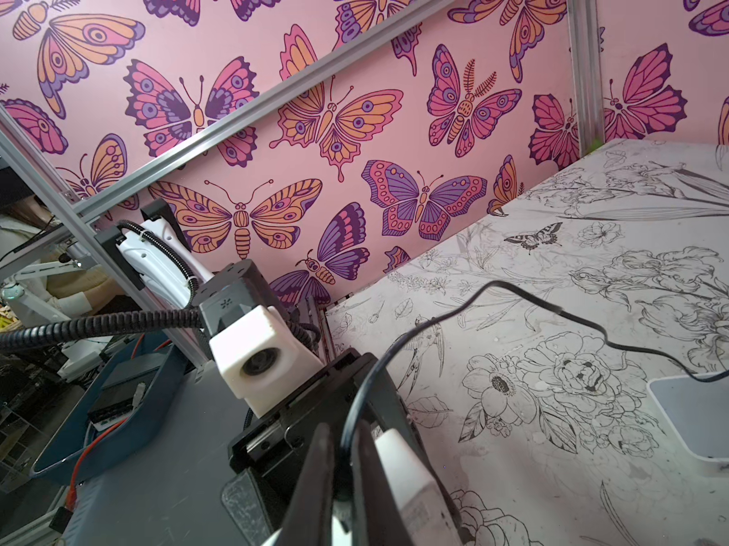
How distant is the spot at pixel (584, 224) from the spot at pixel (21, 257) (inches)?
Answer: 44.0 in
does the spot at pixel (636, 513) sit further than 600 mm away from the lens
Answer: no
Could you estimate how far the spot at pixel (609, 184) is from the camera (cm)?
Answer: 57.9 cm
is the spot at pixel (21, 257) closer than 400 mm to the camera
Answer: no
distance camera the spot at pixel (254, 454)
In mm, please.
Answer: 187 mm
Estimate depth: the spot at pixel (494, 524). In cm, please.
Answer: 29.0 cm
